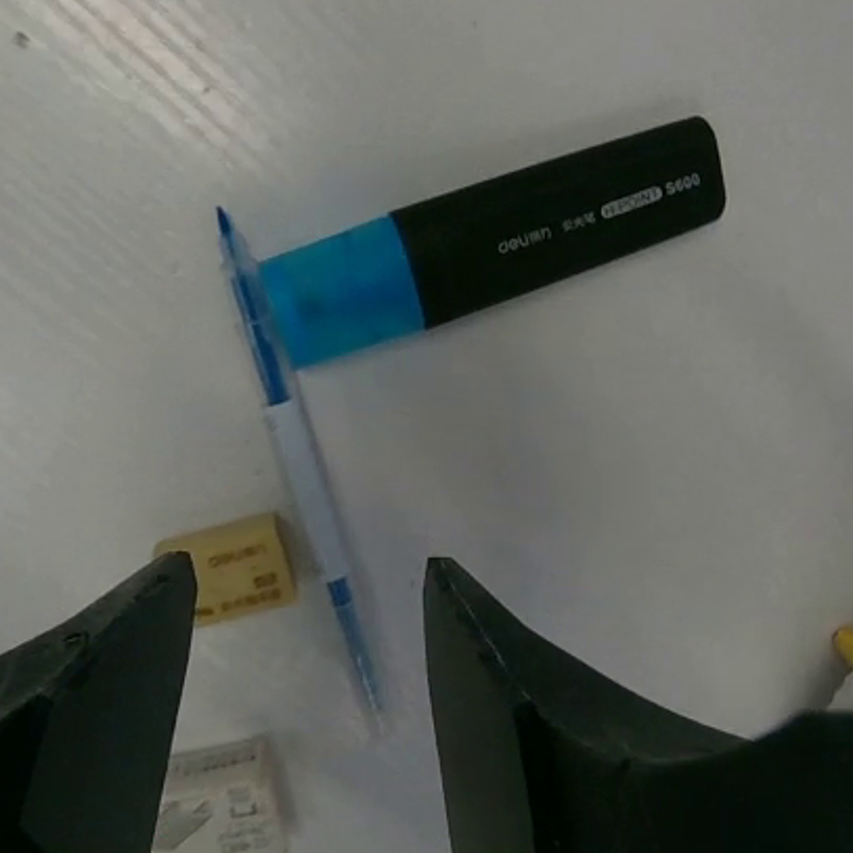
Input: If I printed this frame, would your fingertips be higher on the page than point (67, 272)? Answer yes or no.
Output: no
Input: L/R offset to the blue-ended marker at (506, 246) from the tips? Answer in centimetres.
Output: 4.2 cm to the right
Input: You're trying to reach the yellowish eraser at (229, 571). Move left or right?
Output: left
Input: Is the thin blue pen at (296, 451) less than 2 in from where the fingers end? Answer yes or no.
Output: no
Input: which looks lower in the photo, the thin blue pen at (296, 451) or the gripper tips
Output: the gripper tips
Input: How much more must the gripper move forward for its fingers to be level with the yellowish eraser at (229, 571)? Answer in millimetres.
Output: 30 mm
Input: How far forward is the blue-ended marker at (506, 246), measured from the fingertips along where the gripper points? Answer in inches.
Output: 2.8 in
